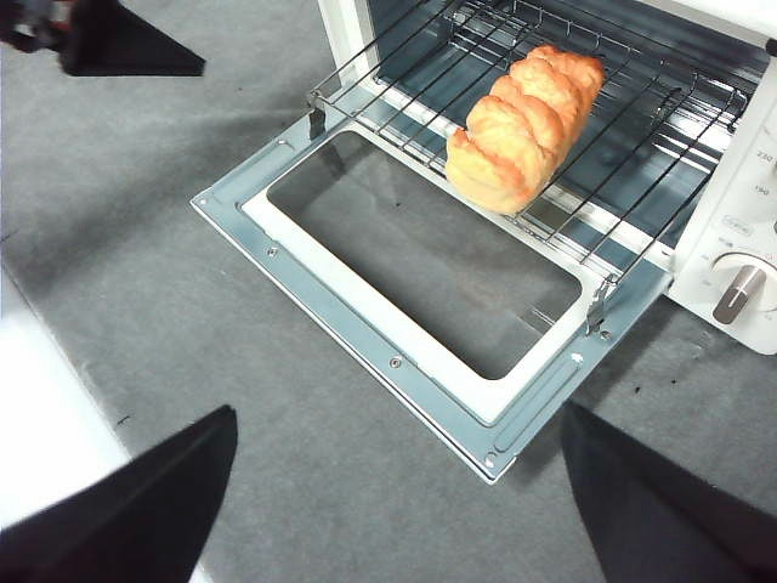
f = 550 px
### Which side of the bread at (525,126) do I put my fingers on to slide it closer to the gripper, left or right, in the camera view?
Right.

### Would the oven at (481,312) have a bigger row number than the bread at (525,126) in an image array where row 0 is the top?
Yes.

### Tapping the bread at (525,126) on its right edge sends it which way, away from the centre or toward the centre of the image?
Toward the centre.

